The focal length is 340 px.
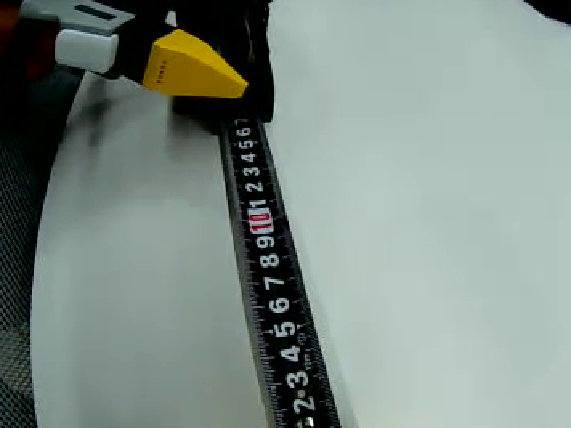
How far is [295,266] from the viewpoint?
0.134 metres

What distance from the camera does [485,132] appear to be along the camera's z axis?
183mm

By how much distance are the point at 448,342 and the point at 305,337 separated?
6.4 centimetres

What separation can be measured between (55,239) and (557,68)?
431mm

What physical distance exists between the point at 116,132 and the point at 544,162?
11.21 inches

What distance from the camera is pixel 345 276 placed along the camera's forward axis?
14.5 centimetres

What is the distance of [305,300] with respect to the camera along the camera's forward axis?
0.410ft

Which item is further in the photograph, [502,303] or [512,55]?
[512,55]

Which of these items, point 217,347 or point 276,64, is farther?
point 276,64

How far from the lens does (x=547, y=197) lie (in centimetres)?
15.6

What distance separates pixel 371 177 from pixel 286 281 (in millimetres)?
75

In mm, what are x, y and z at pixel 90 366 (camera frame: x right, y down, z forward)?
(-97, 69, 134)

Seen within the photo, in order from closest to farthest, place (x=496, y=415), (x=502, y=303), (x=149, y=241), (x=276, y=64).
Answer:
(x=496, y=415)
(x=502, y=303)
(x=149, y=241)
(x=276, y=64)

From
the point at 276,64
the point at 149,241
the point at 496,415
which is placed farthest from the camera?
the point at 276,64

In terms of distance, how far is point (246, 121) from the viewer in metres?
0.186

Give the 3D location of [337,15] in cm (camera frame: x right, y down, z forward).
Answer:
(4.1, -17.8, 26.2)

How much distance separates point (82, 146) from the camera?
0.700 ft

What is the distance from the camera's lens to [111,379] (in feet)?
0.428

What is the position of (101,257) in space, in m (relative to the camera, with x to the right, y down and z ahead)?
(-0.100, 0.020, 0.164)

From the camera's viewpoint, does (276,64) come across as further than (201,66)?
Yes

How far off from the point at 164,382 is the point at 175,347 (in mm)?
17

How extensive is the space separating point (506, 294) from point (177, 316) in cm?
15.4

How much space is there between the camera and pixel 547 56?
23.7 cm
